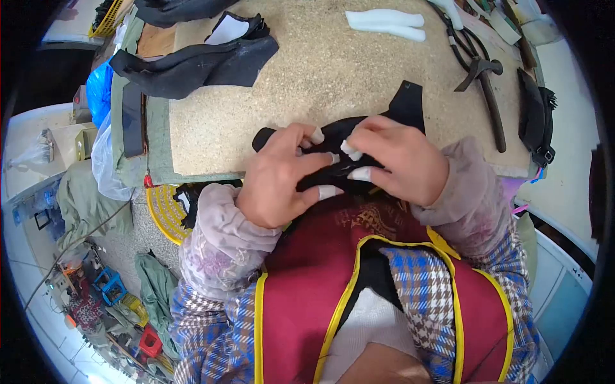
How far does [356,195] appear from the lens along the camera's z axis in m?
0.32

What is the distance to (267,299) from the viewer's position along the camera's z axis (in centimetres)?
15.4

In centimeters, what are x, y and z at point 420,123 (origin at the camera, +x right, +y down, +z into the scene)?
(12.8, -7.7, 17.8)

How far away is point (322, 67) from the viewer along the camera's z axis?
221 mm

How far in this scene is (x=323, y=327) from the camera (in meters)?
0.14

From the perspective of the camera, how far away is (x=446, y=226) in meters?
0.17

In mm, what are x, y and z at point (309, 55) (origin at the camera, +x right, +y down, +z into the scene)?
(8, -184, 216)

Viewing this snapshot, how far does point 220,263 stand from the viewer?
0.609ft

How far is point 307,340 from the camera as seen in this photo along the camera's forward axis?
13.0 cm

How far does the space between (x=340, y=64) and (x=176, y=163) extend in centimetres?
29.0

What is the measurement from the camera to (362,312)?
0.14 m

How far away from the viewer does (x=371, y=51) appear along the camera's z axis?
20.7 centimetres

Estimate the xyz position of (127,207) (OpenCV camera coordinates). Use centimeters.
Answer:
(-129.8, 10.8, 101.2)

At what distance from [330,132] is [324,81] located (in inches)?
2.79

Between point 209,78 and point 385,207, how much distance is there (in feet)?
1.05
